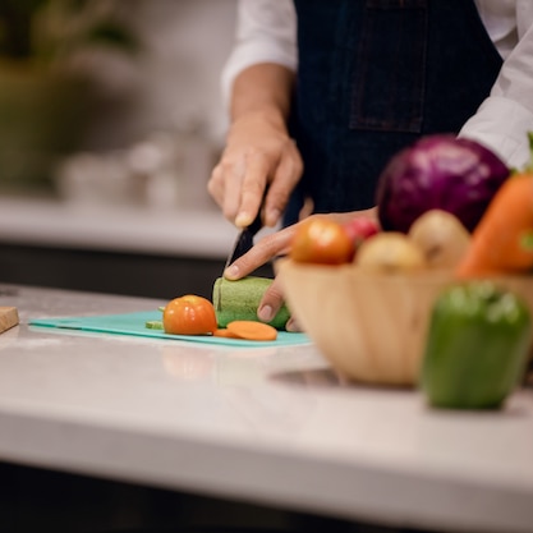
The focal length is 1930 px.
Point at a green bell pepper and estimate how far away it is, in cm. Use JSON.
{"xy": [476, 347], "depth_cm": 141.0}
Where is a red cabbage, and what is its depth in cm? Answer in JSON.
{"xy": [439, 182], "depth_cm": 157.5}
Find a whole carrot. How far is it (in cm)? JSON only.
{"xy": [510, 228], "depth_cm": 146.2}
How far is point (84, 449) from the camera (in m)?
1.41
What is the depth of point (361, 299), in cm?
146.4
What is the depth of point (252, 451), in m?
1.35
